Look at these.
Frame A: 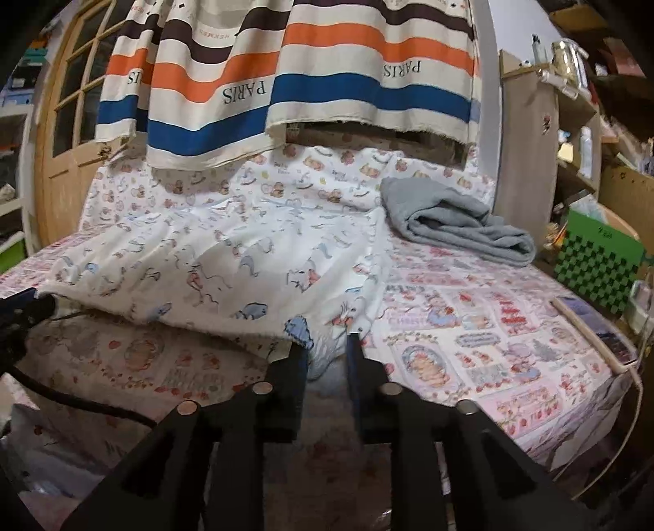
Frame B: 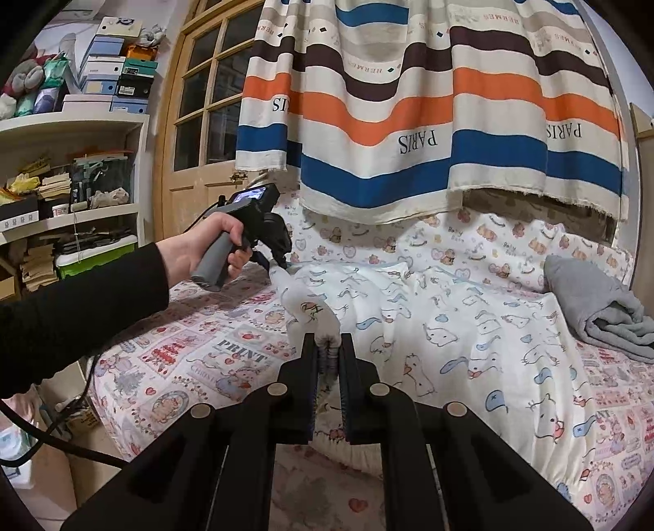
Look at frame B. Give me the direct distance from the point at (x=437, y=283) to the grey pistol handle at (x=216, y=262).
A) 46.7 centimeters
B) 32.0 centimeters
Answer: B
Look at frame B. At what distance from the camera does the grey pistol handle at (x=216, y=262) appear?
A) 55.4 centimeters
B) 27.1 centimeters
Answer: B
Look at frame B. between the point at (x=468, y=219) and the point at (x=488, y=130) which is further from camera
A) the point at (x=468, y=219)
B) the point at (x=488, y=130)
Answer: A
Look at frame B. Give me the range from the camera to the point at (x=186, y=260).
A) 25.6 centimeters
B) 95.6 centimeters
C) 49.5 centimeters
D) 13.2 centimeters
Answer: A
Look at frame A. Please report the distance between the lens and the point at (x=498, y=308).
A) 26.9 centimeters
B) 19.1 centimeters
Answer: B
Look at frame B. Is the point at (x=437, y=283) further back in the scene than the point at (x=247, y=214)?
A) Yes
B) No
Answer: A
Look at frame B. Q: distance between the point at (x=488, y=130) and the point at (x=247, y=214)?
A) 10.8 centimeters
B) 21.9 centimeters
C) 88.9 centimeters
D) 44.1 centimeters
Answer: D
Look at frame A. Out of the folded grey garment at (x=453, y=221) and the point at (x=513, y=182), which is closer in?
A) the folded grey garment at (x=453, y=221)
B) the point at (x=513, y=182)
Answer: A
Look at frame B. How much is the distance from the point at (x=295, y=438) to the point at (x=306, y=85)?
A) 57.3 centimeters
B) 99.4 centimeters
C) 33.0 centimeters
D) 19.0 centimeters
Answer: A
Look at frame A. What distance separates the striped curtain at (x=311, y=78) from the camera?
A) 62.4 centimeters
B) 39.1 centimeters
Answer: B
